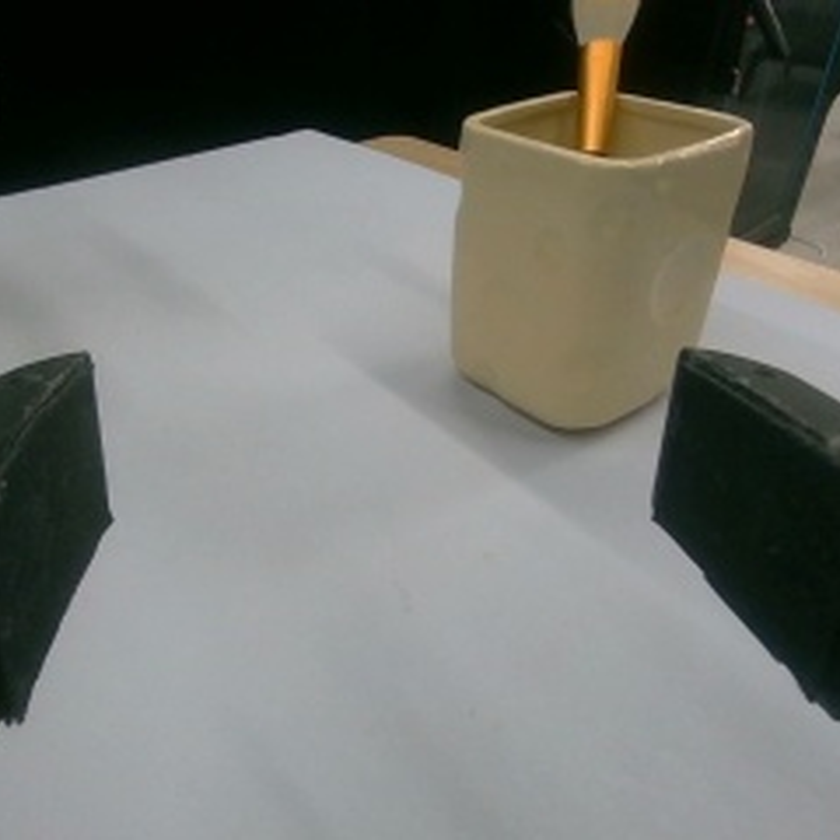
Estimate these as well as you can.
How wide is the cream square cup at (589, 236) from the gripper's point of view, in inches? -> 3.9
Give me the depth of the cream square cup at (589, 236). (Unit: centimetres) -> 25.2
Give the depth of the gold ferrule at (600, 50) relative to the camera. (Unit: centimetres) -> 30.4
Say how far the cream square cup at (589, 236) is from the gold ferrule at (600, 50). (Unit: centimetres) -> 10.4
